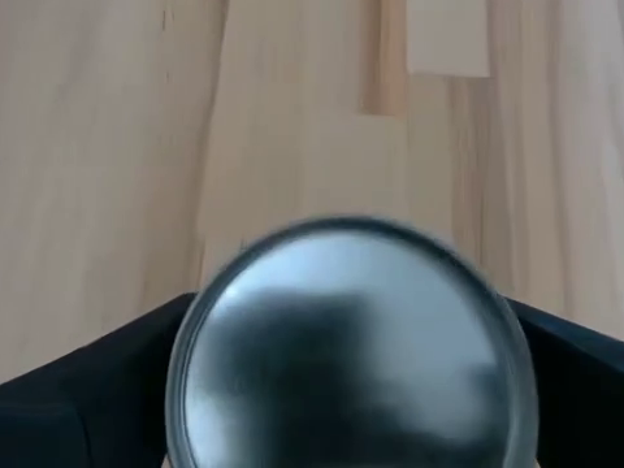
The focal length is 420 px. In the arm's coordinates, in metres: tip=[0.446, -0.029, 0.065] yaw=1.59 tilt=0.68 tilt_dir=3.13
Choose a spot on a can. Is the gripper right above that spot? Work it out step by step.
Can: at (351, 362)
Where the gripper would land: (347, 308)
Offset right in the picture ~ -0.003 m
Offset up in the picture ~ -0.014 m
Picture right, in the arm's axes = (cos(yaw), sin(yaw)) = (cos(1.59), sin(1.59)) = (-0.019, 1.000)
Picture up, in the arm's axes = (-sin(yaw), cos(yaw)) = (-1.000, -0.019)
Move = offset right * picture right + offset up * picture up = -0.003 * (-0.019, 1.000) + (-0.014) * (-1.000, -0.019) = (0.014, -0.003) m
New position = tip + move = (0.446, -0.029) + (0.014, -0.003) = (0.460, -0.032) m
Distance to move = sqrt(0.014**2 + (-0.003)**2) = 0.014 m
Lined up (within 0.02 m)? 0.014 < 0.02, so yes
